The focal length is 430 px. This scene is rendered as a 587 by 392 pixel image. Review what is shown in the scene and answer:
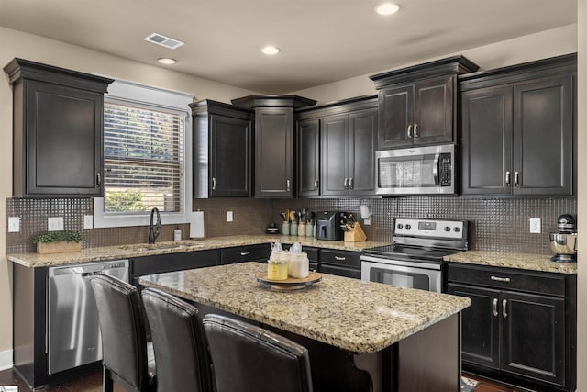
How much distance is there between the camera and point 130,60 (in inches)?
162

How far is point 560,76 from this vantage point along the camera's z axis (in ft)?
10.1

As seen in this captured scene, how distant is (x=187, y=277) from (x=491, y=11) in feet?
9.08

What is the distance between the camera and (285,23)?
3305 millimetres

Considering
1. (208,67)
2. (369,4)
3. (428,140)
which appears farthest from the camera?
(208,67)

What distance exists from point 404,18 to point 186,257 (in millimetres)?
2653

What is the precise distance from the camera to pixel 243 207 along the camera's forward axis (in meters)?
5.13

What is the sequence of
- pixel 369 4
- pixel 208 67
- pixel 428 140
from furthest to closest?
pixel 208 67 > pixel 428 140 > pixel 369 4

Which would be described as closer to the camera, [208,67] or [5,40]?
[5,40]

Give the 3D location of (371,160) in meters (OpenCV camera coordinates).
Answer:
(0.77, -0.35, 4.20)

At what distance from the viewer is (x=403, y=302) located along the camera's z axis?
1.82 meters

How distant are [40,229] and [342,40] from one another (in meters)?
2.96

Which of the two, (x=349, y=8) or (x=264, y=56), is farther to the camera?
(x=264, y=56)

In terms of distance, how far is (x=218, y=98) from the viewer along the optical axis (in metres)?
4.90

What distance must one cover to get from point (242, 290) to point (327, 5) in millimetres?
2110

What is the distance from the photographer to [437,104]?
3.61 m

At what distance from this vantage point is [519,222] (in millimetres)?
3553

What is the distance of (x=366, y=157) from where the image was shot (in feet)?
13.9

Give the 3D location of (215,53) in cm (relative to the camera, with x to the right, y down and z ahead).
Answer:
(-72, -131, 395)

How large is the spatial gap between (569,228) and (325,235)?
225 cm

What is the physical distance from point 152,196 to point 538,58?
12.1ft

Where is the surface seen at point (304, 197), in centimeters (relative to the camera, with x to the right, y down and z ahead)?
(13, 2, 476)

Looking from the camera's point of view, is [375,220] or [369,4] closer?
[369,4]
